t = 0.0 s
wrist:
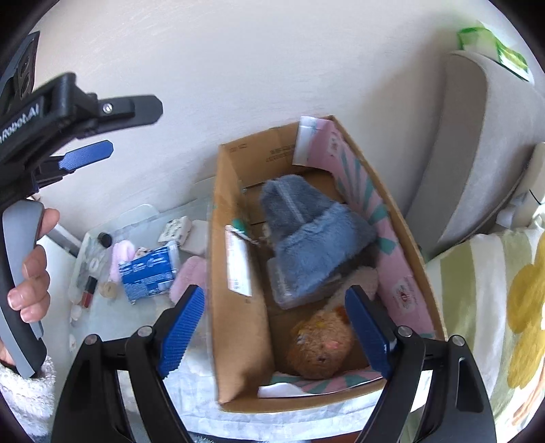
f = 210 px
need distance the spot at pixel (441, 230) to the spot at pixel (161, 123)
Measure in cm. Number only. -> 51.8
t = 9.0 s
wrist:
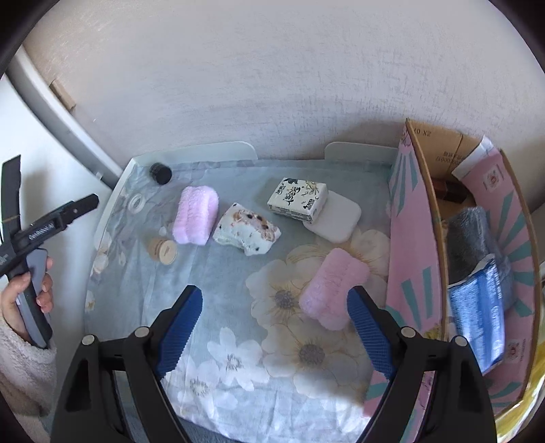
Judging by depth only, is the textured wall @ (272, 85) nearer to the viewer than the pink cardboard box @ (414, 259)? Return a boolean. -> false
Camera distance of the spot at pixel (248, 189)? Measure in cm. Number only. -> 28.7
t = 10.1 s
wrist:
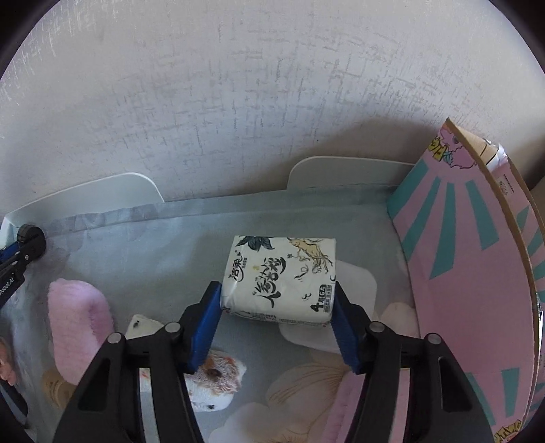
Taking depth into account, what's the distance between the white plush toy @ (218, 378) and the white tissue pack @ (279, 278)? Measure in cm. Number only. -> 6.1
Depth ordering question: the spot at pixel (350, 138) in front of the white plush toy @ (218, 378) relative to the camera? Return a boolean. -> false
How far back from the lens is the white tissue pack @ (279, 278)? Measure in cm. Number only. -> 10.3
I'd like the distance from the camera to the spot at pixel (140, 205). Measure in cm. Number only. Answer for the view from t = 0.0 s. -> 36.6
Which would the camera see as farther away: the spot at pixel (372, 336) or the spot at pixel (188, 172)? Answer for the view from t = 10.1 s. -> spot at pixel (188, 172)
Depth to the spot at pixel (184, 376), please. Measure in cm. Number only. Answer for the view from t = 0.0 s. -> 20.8
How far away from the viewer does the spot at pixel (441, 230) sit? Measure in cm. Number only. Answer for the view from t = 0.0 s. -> 30.6
